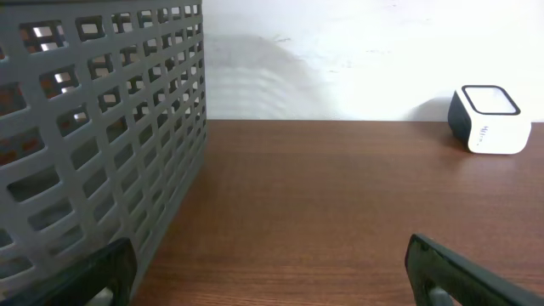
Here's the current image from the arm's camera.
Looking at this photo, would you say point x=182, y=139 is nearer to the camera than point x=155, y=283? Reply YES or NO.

NO

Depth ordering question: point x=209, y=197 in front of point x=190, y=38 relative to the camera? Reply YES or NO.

NO

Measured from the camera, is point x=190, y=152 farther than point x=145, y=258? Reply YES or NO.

YES

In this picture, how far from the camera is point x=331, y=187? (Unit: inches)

16.0in

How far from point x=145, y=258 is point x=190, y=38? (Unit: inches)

10.1in

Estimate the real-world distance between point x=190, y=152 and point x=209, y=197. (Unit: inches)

2.8in

